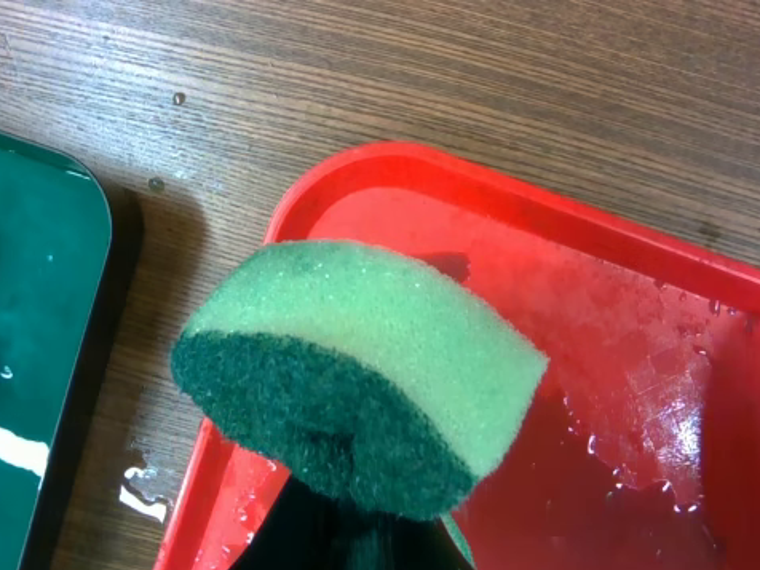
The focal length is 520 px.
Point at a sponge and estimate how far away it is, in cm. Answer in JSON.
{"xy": [356, 376], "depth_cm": 6.3}
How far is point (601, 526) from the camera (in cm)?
21.7
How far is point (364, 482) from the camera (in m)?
0.068
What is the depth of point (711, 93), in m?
0.198
